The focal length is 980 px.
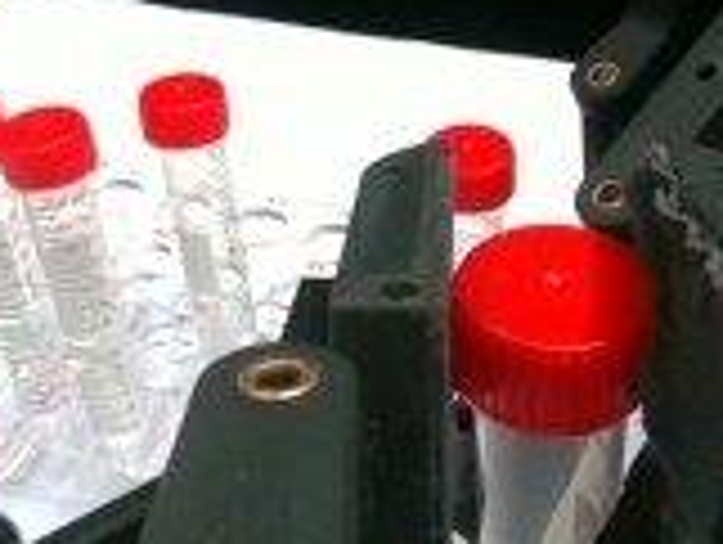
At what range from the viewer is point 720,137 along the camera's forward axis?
0.138 meters

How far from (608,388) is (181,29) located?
18.99 inches

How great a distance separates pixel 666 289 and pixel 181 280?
7.92 inches

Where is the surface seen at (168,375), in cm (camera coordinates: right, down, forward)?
(-4.7, 2.5, 24.8)

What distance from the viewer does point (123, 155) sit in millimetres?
445

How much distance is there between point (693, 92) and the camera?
0.137 m

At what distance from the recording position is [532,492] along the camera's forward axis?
109 mm

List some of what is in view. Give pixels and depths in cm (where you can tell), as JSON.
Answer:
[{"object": "red cap", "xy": [550, 330], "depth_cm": 8.8}, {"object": "clear rack", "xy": [33, 406]}]

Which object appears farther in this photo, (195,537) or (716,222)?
(716,222)

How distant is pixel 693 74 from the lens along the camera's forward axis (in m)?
0.138

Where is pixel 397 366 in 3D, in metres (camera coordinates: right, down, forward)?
(0.003, 0.007, 0.077)

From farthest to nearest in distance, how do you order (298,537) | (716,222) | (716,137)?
(716,137) > (716,222) > (298,537)

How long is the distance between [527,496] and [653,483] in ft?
0.049

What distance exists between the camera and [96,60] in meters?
0.512

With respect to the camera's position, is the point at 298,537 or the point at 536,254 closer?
the point at 298,537

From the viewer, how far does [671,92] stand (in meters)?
0.138

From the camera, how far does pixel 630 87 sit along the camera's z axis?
0.466 ft

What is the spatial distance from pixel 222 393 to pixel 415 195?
3.0 centimetres
